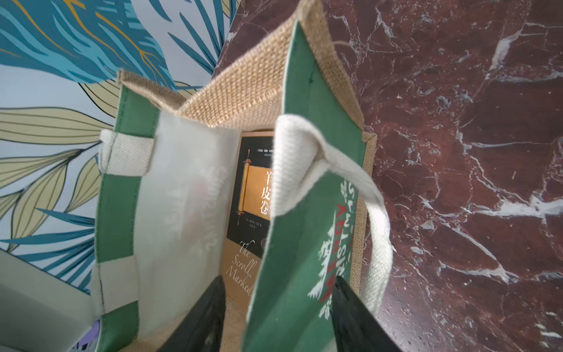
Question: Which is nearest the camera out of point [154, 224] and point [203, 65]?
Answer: Point [154, 224]

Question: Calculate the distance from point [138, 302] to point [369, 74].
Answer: 38.8 cm

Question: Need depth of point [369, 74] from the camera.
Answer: 29.4 cm

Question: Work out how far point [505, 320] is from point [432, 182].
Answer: 14.5 cm

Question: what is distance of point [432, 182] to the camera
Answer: 24.6 cm

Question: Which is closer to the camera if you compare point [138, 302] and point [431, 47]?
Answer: Point [138, 302]

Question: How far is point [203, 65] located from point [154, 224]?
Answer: 45.0 cm

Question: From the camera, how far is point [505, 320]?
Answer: 20.6 cm

